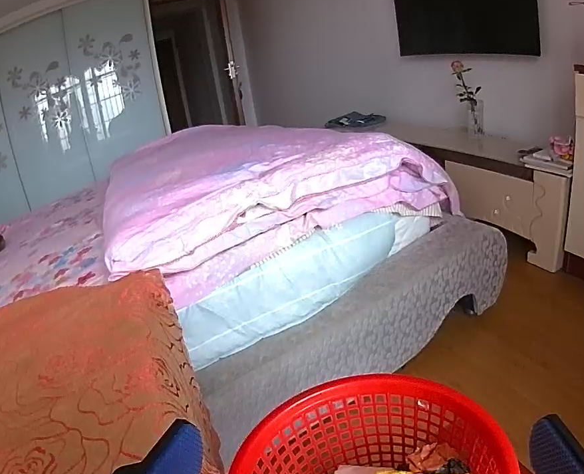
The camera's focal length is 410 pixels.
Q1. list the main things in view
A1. bed, bedding, basket, wardrobe, TV, low cabinet, flower in vase

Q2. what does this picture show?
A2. A bedroom with a bed piled with pink bedding, a red basket in front, and a wall-mounted TV over a low cabinet.

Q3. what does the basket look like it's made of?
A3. It looks like plastic.

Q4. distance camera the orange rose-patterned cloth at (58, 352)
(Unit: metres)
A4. 0.38

